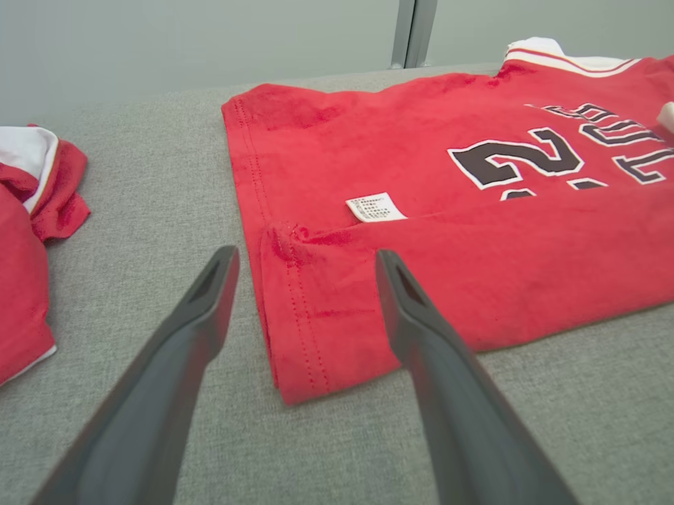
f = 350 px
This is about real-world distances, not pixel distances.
Going straight from the point at x=655, y=196 to the point at x=262, y=204 covers 0.22 m.
In camera coordinates, the point at x=262, y=204 has a depth of 0.20 m.
The photo places the point at x=288, y=219 at a depth of 0.19 m.
